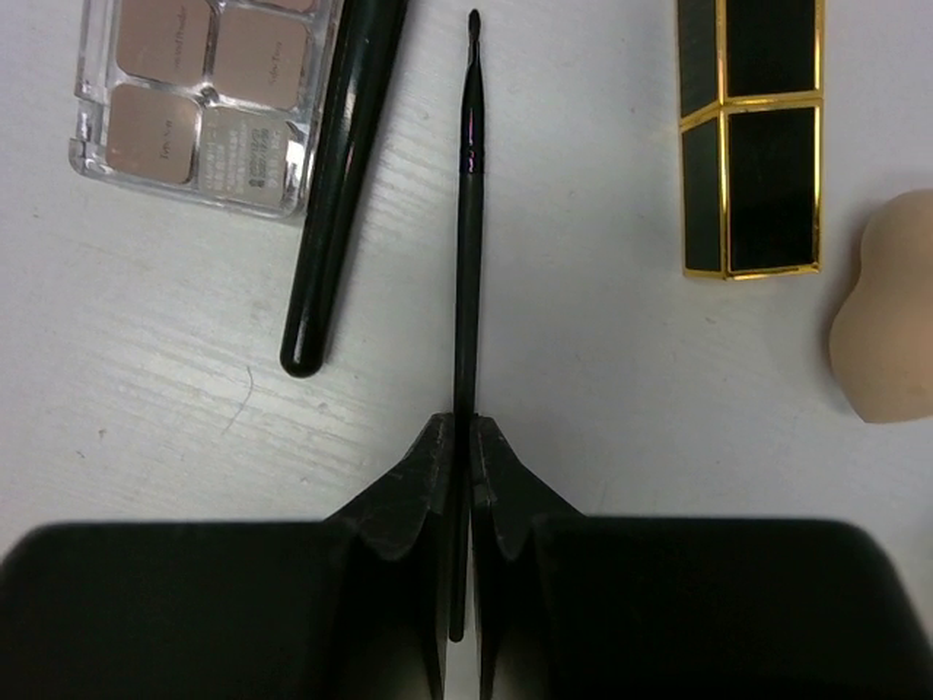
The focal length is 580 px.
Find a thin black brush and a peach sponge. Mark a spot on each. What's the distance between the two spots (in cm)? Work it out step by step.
Thin black brush: at (467, 219), depth: about 14.0 cm
Peach sponge: at (889, 314), depth: about 12.7 cm
Offset in the image plane: about 9.8 cm
Depth offset = 14.0 - 12.7 = 1.3 cm
Straight-line distance = sqrt(offset in the image plane^2 + depth offset^2) = sqrt(9.8^2 + 1.3^2) = 9.9 cm
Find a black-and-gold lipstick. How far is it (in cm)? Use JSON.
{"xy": [751, 139], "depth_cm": 12.1}
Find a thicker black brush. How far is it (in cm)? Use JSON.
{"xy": [343, 175], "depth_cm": 13.1}
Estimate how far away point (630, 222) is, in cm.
14.4
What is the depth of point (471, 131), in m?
0.137
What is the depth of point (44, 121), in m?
0.135
